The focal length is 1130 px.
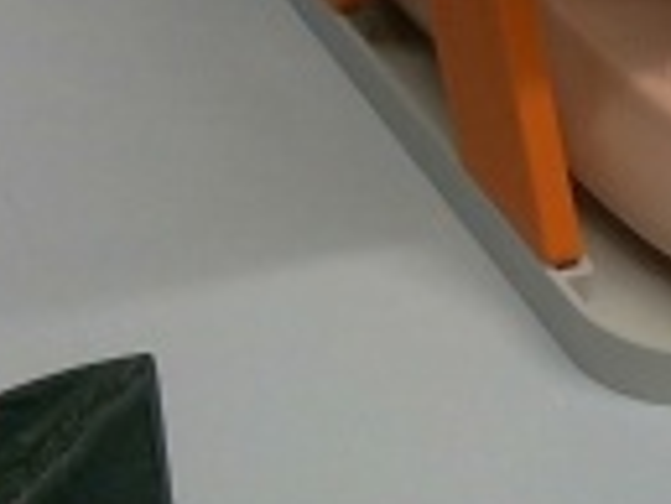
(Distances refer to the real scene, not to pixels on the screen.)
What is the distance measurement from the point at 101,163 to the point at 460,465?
0.111 metres

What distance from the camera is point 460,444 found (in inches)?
7.10

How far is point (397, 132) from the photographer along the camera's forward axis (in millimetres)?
255

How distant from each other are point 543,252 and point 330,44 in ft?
0.358

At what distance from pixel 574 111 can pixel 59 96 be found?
120 millimetres

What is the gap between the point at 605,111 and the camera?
0.671 feet

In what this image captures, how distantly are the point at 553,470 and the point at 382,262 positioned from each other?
61mm

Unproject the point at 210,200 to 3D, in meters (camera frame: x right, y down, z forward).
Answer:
(-0.023, -0.010, 0.239)

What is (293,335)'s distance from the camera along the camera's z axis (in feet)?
0.669

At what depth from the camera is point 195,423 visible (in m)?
0.188

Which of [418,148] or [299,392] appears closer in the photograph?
[299,392]

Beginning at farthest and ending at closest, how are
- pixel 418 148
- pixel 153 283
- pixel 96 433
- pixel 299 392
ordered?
1. pixel 418 148
2. pixel 153 283
3. pixel 299 392
4. pixel 96 433

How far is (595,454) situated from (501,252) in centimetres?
5.1

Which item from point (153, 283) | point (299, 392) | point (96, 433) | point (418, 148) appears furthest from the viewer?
point (418, 148)

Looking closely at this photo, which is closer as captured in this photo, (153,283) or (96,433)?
(96,433)

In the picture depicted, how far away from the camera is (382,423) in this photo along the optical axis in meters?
0.185

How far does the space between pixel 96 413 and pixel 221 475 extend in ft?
0.312

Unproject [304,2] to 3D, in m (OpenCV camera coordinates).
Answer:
(-0.006, -0.062, 0.301)

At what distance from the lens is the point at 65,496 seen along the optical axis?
0.080m

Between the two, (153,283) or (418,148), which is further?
(418,148)

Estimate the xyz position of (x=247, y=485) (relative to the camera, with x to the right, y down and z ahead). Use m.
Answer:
(-0.013, 0.036, 0.176)

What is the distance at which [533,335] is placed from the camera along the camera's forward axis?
0.657 feet

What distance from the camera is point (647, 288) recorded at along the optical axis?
0.206m
